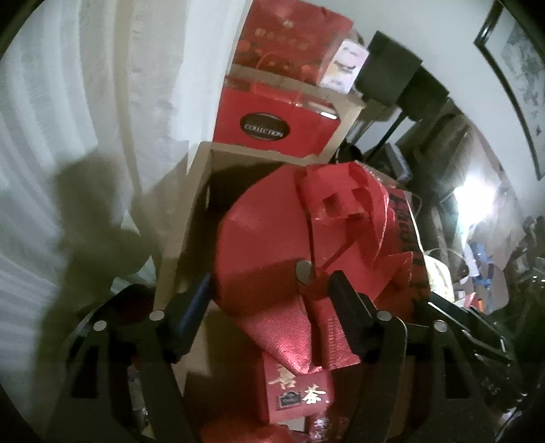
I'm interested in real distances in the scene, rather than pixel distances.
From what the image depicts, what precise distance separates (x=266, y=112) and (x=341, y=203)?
1.189 feet

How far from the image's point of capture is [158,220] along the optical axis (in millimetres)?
290

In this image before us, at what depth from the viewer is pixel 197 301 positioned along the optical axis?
3.47 inches

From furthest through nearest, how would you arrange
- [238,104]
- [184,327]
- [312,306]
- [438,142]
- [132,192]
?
[438,142] → [238,104] → [132,192] → [312,306] → [184,327]

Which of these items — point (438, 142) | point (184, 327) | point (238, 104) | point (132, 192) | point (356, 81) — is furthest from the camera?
point (438, 142)

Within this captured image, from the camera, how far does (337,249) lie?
0.14 metres

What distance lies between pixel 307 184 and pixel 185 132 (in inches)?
5.07

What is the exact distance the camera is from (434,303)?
0.458 ft

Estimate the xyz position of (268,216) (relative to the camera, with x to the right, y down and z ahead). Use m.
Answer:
(-0.002, -0.002, 0.137)

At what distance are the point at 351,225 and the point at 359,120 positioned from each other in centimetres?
96.6

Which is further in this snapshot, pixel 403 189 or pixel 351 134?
pixel 351 134

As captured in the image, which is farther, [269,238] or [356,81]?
[356,81]

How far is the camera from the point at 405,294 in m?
0.13

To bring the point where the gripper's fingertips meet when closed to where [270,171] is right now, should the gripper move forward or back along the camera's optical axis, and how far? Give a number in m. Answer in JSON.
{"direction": "forward", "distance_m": 0.085}

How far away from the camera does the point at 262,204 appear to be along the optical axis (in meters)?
0.14

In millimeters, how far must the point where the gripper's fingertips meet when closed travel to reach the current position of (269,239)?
22

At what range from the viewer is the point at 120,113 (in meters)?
0.13

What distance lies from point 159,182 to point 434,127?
3.781ft

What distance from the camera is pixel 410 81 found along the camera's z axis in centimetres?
54.9

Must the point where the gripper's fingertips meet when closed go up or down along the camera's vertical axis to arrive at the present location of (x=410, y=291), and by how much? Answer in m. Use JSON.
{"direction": "down", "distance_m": 0.024}

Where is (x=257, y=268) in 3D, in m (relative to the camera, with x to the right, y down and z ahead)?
(-0.008, 0.029, 0.121)

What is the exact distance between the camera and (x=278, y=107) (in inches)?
16.15

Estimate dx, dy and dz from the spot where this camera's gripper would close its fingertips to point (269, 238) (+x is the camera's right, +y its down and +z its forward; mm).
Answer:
(-1, -23, 1)

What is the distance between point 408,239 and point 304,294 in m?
0.11

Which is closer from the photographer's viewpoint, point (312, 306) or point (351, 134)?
point (312, 306)

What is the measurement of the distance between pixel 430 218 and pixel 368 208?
0.74 meters

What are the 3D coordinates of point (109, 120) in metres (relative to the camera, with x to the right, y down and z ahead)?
(-0.144, -0.088, 0.130)
